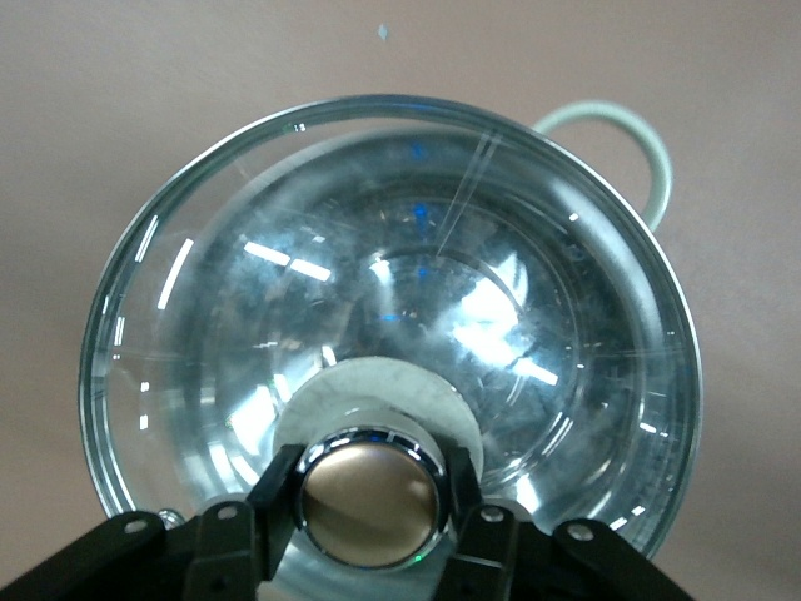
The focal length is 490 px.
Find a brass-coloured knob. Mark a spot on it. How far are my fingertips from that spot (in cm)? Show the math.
Where the fingertips would meet: pixel (374, 489), depth: about 16.4 cm
Brass-coloured knob: pixel (369, 492), depth: about 13.3 cm
Ahead = object depth - fingertip depth = 13.3 - 16.4 = -3.1 cm
Right of the fingertips: about 0.1 cm
Down from the fingertips: about -1.1 cm
Distance = sqrt(ahead^2 + right^2 + down^2) = sqrt((-3.1)^2 + 0.1^2 + (-1.1)^2) = 3.3 cm
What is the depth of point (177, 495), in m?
0.201
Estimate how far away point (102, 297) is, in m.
0.176
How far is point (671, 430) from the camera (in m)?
0.182
